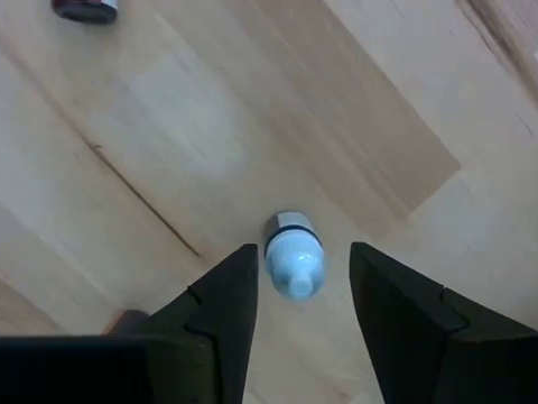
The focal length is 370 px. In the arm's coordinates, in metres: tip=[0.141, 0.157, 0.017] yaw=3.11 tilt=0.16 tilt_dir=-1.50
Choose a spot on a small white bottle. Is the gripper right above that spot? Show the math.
Small white bottle: at (290, 260)
Spot straight below the gripper: (312, 262)
Offset right in the image ≈ -0.006 m
Offset up in the image ≈ 0.004 m
Image right, in the arm's axes = (cos(yaw), sin(yaw)) = (cos(3.11), sin(3.11)) = (-1.000, 0.032)
Image up, in the arm's axes = (-sin(yaw), cos(yaw)) = (-0.032, -1.000)
Move = offset right × image right + offset up × image up = -0.006 × (-1.000, 0.032) + 0.004 × (-0.032, -1.000) = (0.006, -0.004) m
Target = tip + move = (0.141, 0.157) + (0.006, -0.004) = (0.147, 0.153) m
Length of the move = √(0.006² + (-0.004)²) = 0.007 m
Lined up (within 0.02 m)? 0.007 < 0.02, so yes
